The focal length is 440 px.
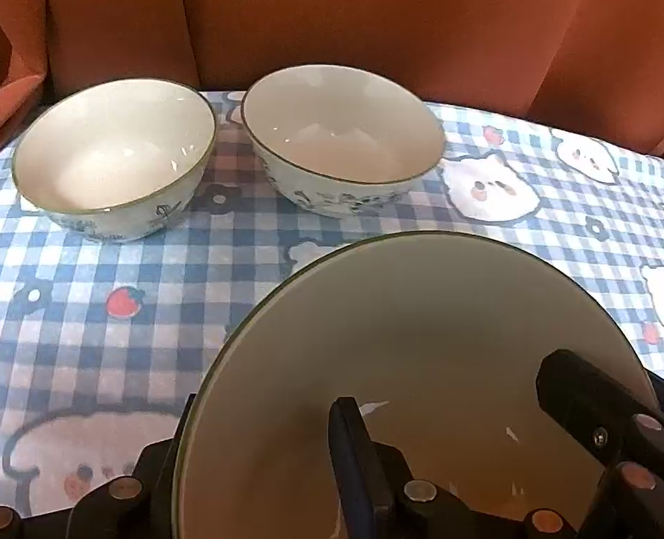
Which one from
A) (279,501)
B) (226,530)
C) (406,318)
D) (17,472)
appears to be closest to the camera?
(226,530)

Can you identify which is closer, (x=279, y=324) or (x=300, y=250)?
(x=279, y=324)

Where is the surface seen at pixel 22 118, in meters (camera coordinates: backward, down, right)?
(-0.288, -0.138, -0.260)

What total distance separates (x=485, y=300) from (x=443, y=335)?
1.6cm

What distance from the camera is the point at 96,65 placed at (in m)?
0.30

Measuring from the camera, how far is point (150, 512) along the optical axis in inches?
2.57

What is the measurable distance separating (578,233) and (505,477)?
296 mm

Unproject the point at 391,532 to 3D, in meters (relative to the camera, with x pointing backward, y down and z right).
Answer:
(-0.067, 0.046, 0.012)

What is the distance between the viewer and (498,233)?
0.32m

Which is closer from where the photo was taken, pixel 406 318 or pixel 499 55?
pixel 406 318

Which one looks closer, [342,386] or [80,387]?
[342,386]

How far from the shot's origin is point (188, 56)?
1.058ft

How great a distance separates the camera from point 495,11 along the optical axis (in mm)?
315

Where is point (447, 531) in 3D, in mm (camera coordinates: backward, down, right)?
(-62, 44, 21)

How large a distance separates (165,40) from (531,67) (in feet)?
1.12

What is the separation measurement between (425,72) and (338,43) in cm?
9.0

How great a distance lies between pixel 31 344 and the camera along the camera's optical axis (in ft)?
0.67

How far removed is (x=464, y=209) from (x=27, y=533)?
0.33 m

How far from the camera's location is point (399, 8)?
0.31 meters

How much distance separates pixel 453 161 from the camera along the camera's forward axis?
1.182 feet

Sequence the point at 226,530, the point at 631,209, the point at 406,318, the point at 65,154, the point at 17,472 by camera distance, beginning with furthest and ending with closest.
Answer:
the point at 631,209, the point at 65,154, the point at 17,472, the point at 406,318, the point at 226,530

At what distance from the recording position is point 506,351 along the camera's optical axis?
0.12 metres

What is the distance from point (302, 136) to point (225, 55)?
0.405ft
